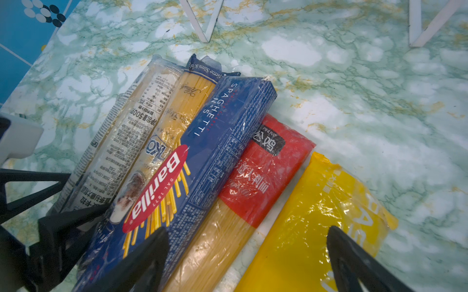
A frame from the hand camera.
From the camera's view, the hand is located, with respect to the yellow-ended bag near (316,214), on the left.
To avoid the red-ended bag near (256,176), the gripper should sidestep left.
